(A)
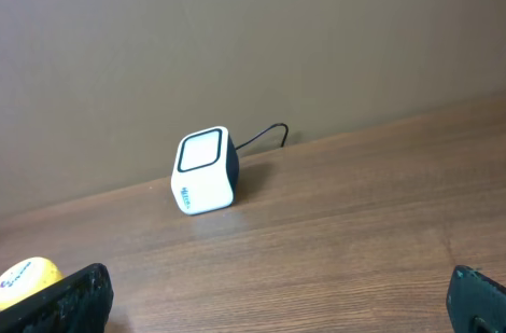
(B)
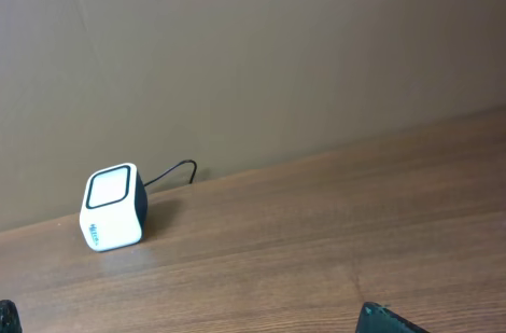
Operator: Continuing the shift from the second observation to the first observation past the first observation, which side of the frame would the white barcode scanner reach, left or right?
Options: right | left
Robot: right
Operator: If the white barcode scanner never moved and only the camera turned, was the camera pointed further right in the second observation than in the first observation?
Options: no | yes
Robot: yes
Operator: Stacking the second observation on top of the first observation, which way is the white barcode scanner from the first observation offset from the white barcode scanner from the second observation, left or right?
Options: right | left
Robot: right
